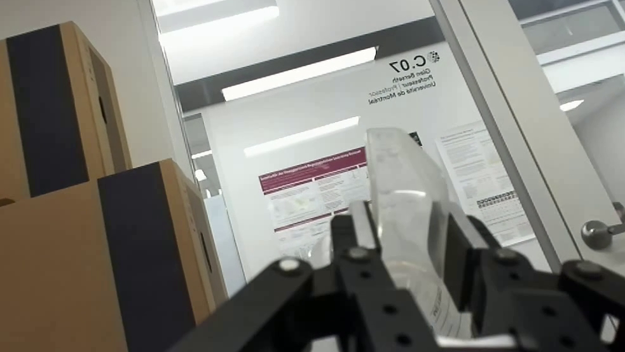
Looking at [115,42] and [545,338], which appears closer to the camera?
[545,338]

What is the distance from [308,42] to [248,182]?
2.672ft

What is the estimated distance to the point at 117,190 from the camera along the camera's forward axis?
3.246ft

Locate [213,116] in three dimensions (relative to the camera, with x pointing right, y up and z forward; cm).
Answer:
(-49.8, 29.9, 236.8)

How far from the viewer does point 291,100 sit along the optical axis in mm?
2401

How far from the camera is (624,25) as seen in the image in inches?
107.96

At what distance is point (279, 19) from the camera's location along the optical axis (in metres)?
2.514

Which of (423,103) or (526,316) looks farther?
(423,103)

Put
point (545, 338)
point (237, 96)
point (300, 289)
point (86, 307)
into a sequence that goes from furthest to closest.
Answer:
point (237, 96), point (86, 307), point (300, 289), point (545, 338)

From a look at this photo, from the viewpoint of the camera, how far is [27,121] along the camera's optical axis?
1.319 meters

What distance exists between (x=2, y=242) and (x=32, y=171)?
1.331 feet

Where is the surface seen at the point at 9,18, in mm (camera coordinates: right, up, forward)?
(-1453, 758, 2263)

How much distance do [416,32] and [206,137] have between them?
1240mm

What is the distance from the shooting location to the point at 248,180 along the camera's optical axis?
7.463 ft

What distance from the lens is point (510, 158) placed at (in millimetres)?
1623

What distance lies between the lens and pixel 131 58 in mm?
2202

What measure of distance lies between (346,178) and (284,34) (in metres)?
0.846
